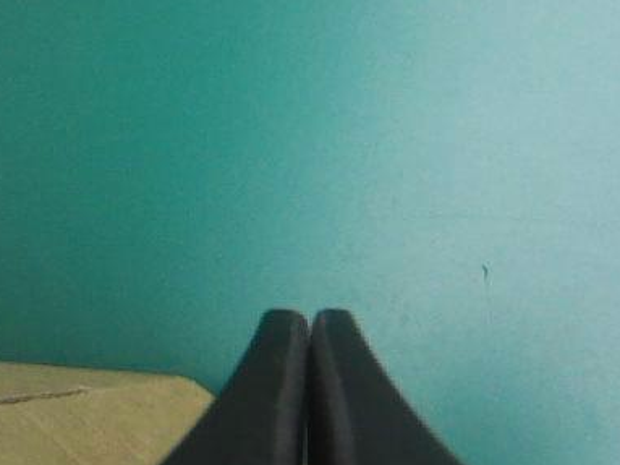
So how far away from us is point (504, 425) in this picture? Around 11.2 inches.
Is point (83, 365) less than 5.6 inches from the camera? No.
Tell me the distance between point (83, 365) and point (379, 54). Around 6.7 inches.
Is the camera more than 6.5 inches away from point (478, 140)? Yes.
Compute the norm of the vector from point (478, 140) to point (288, 86). Around 3.1 inches.
